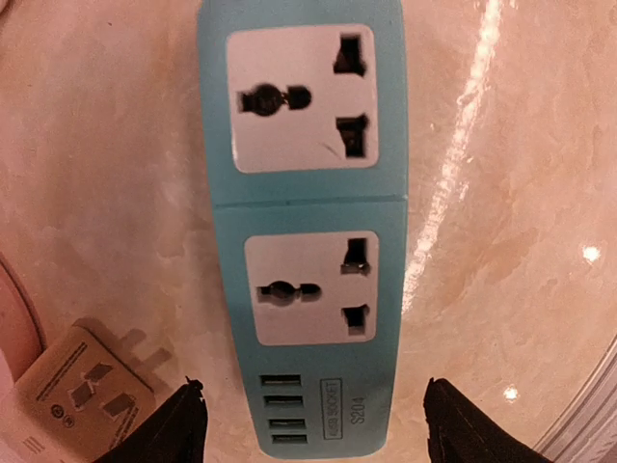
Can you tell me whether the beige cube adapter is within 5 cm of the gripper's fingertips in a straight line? nope
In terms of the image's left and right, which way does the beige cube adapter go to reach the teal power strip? right
